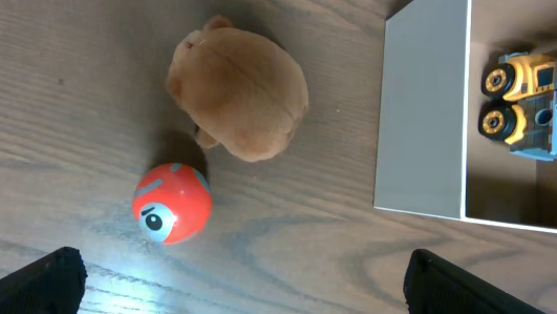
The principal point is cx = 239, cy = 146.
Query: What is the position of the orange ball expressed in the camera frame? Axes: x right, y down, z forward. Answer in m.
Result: -0.045, 0.032, 0.231
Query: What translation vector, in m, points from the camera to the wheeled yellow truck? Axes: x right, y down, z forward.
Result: 0.267, -0.028, 0.313
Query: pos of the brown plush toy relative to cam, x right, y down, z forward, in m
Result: -0.003, -0.043, 0.225
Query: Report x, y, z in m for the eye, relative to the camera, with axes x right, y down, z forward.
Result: -0.056, 0.049, 0.230
